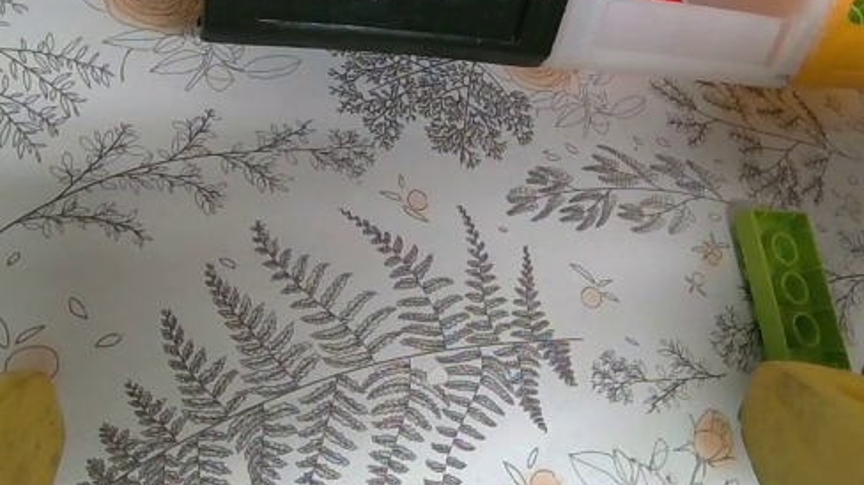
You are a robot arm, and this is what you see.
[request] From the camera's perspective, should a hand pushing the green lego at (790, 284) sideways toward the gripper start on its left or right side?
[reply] Right
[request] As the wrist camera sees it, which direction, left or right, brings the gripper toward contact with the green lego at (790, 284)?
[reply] Right
